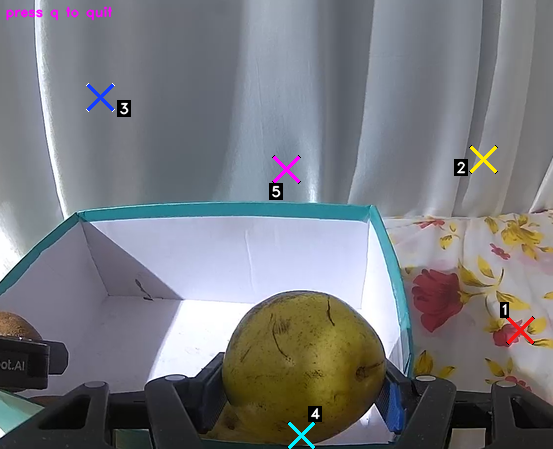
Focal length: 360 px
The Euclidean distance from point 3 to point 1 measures 19 inches.
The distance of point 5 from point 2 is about 10 inches.
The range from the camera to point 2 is 17 inches.
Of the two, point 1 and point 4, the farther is point 1.
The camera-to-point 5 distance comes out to 16 inches.
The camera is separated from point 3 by 13 inches.
